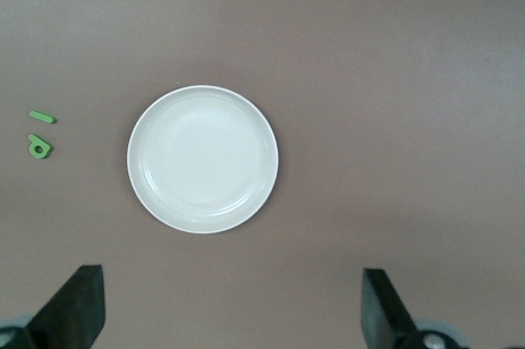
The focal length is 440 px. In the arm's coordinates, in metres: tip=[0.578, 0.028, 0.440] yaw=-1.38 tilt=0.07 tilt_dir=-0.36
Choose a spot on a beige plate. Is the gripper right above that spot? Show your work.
Beige plate: pixel (202, 160)
Where the gripper would land: (242, 145)
Offset right in the image ≈ -0.056 m
Offset up in the image ≈ -0.020 m
Image right, in the arm's axes = (cos(yaw), sin(yaw)) = (cos(-1.38), sin(-1.38)) = (0.190, -0.982)
Image up, in the arm's axes = (-sin(yaw), cos(yaw)) = (0.982, 0.190)
Move = offset right × image right + offset up × image up = -0.056 × (0.190, -0.982) + (-0.020) × (0.982, 0.190) = (-0.030, 0.051) m
New position = tip + move = (0.578, 0.028) + (-0.030, 0.051) = (0.548, 0.079) m
Distance to move = √((-0.030)² + 0.051²) = 0.059 m
Lined up (within 0.02 m)? 0.059 ≥ 0.02, so no
